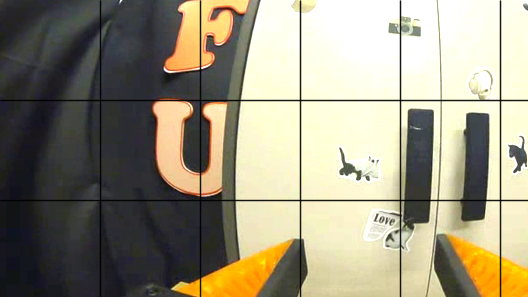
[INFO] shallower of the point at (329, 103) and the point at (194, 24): the point at (329, 103)
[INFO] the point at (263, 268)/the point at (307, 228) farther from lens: the point at (307, 228)
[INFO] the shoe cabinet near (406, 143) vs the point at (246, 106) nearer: the shoe cabinet near (406, 143)
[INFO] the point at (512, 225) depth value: 9.6 in
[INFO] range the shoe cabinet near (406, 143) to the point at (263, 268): 9.4 in
